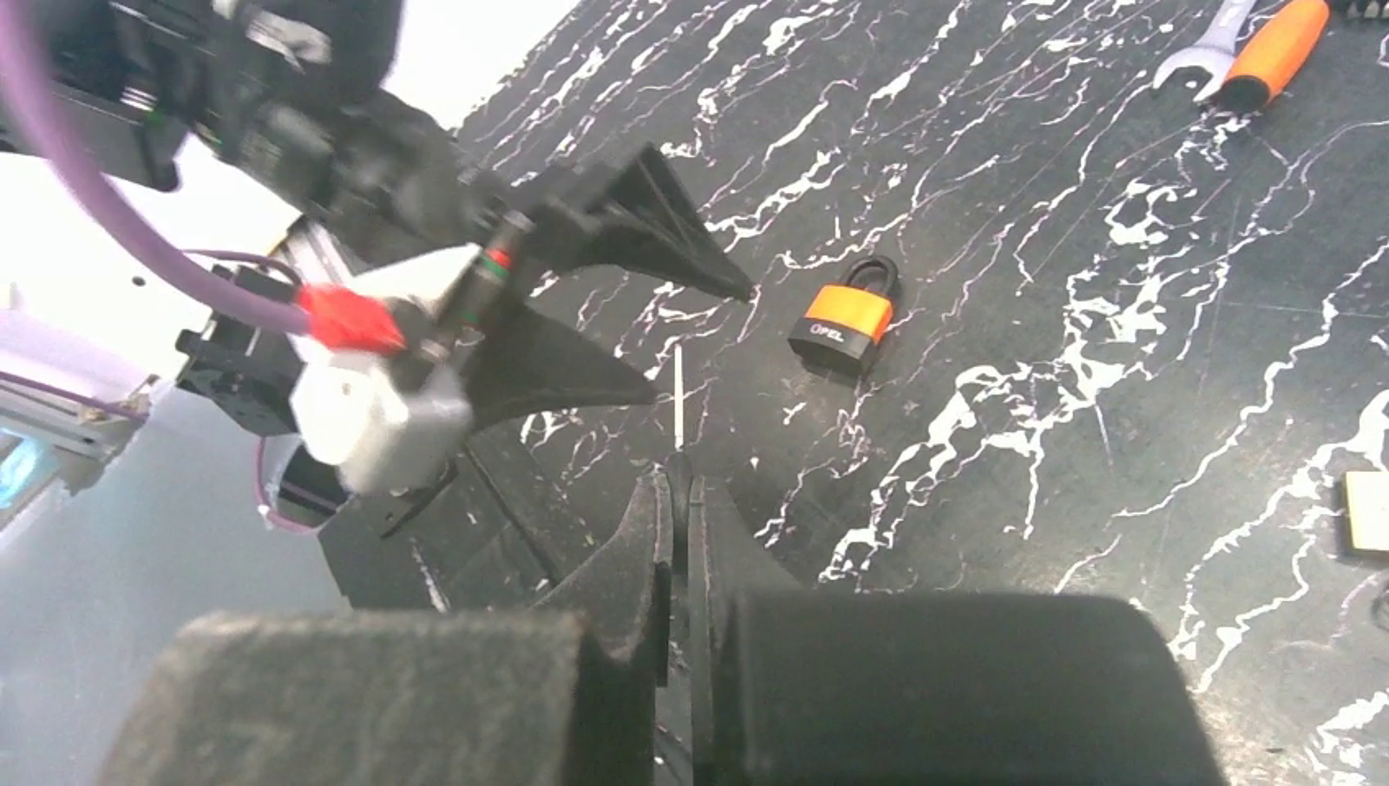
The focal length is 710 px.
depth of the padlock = 377 millimeters.
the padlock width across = 43 millimeters.
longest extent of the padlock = 76 millimeters.
